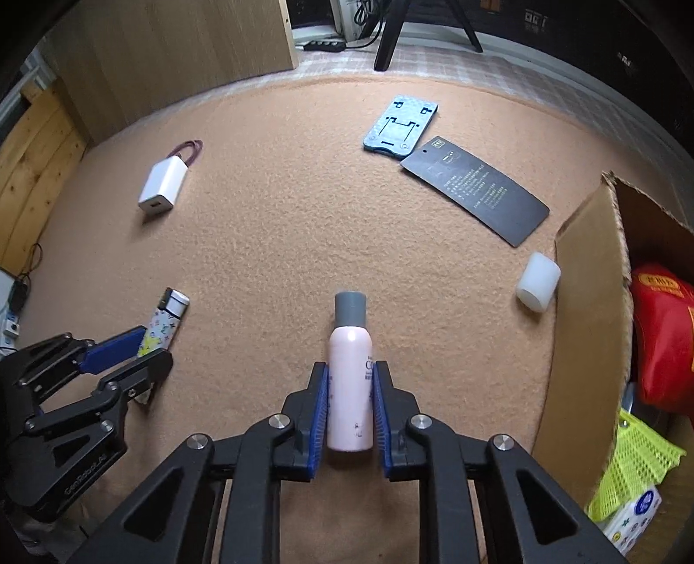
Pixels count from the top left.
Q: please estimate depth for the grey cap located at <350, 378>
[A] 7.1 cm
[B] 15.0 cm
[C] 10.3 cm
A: [C]
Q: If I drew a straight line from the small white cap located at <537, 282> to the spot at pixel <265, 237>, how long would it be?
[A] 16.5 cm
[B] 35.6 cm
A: [A]
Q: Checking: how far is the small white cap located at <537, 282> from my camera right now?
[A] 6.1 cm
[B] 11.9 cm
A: [B]
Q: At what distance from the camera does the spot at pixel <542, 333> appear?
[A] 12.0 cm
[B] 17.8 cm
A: [A]
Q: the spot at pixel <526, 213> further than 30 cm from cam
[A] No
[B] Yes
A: [A]
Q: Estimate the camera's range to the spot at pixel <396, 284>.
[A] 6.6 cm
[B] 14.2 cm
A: [B]
